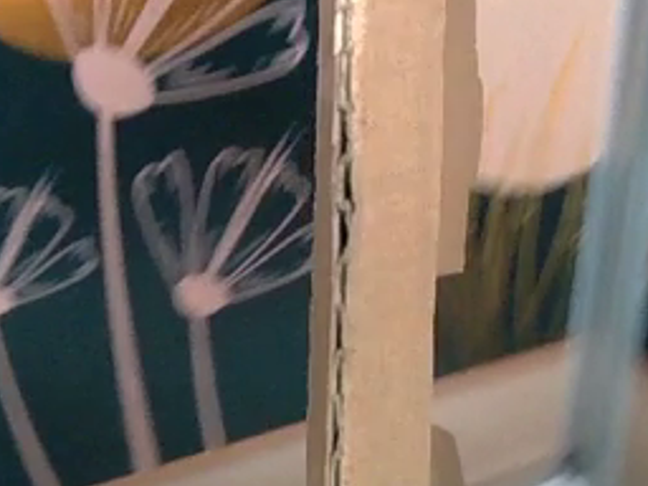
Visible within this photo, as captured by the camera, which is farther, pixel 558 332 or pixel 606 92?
pixel 558 332

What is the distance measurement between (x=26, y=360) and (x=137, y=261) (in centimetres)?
9.8

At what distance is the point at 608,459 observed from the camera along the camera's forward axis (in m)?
0.966

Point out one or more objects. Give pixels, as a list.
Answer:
- sheet [383,112]

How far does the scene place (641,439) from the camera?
3.073 feet

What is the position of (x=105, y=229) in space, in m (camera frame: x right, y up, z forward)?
(-0.144, 0.009, 0.655)

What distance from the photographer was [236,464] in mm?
784

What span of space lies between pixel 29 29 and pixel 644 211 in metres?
0.537

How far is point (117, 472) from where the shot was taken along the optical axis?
0.730 m

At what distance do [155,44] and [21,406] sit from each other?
259mm

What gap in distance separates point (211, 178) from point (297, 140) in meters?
0.068

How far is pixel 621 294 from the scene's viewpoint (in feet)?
2.947

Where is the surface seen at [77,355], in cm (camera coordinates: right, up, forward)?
(-16.8, -7.6, 67.9)

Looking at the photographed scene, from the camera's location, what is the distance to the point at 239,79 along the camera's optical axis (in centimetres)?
66.4

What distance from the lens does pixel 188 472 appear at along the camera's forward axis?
0.763 meters

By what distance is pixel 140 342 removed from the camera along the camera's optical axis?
2.301 ft

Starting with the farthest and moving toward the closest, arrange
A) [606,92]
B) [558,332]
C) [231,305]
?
[558,332], [606,92], [231,305]

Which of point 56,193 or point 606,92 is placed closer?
point 56,193
